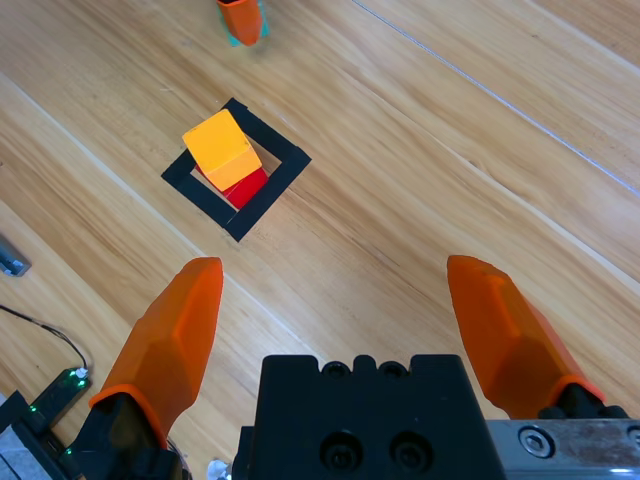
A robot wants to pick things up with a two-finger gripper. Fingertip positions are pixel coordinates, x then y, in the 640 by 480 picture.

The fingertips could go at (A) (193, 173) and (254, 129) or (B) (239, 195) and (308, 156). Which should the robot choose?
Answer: A

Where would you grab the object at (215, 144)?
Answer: [[195, 177], [261, 137]]

